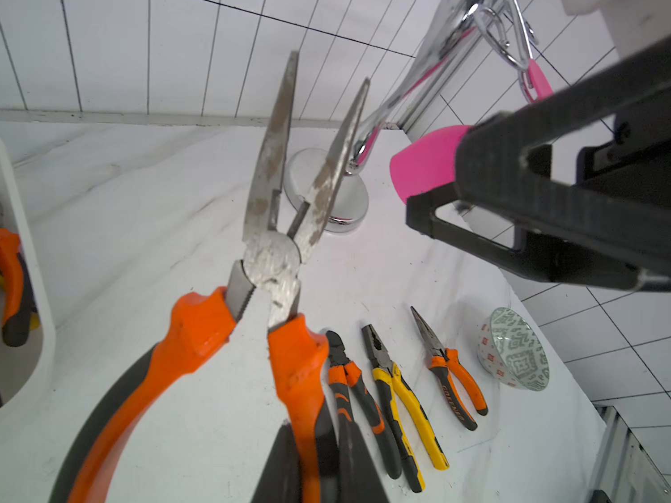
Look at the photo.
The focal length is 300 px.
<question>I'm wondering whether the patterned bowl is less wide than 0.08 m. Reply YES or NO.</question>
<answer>NO</answer>
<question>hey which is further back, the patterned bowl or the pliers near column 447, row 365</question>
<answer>The patterned bowl</answer>
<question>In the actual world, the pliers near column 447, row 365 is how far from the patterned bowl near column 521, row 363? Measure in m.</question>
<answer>Around 0.167 m</answer>
